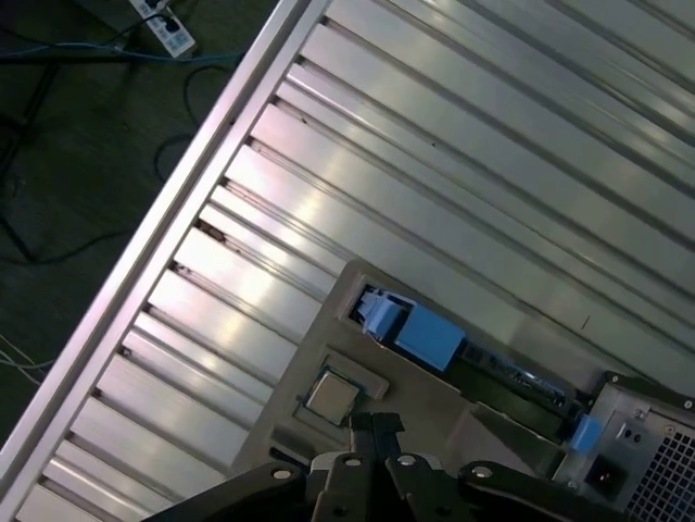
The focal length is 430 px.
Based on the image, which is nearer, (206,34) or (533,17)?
(533,17)

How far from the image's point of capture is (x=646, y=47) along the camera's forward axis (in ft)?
1.211

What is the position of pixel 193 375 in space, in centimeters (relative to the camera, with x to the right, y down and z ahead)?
(-12.3, 8.9, 35.0)

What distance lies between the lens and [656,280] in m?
0.364

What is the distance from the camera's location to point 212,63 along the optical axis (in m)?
1.189

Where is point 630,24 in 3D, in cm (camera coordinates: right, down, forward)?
(24.7, -20.9, 36.9)

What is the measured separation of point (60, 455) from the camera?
1.129 ft

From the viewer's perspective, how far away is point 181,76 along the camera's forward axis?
118.2cm

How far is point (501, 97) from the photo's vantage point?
364 mm

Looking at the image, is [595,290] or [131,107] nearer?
[595,290]

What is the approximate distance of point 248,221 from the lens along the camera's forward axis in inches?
13.97

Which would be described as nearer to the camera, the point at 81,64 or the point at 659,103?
the point at 659,103

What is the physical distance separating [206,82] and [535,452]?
1.194 metres

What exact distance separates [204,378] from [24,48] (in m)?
1.216

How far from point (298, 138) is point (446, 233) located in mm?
147

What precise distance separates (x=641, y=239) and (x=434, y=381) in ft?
0.704

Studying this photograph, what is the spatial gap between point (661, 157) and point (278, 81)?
0.334 meters

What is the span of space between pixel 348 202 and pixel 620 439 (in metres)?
0.280

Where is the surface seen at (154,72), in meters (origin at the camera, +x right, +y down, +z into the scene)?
(-0.525, -0.533, 1.177)

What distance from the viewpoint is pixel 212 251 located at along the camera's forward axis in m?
0.353

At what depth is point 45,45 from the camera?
106.9 centimetres
